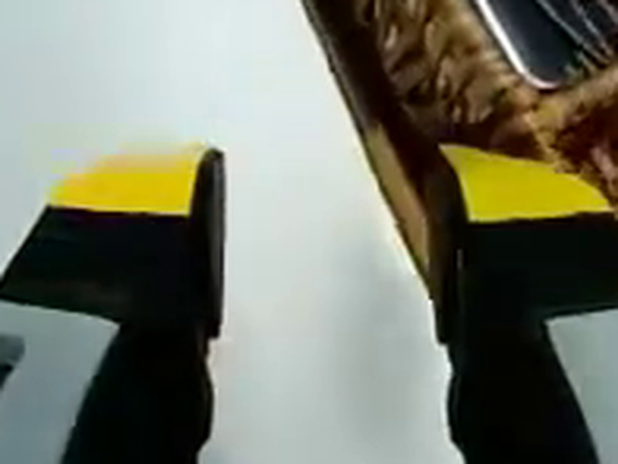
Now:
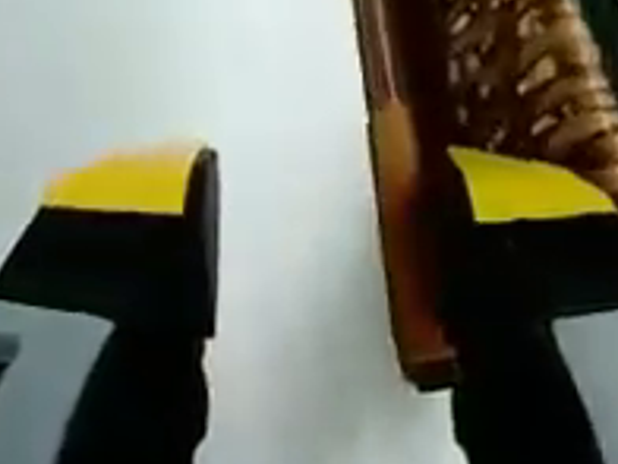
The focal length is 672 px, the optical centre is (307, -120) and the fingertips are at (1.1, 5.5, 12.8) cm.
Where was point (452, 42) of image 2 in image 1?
[389, 55]
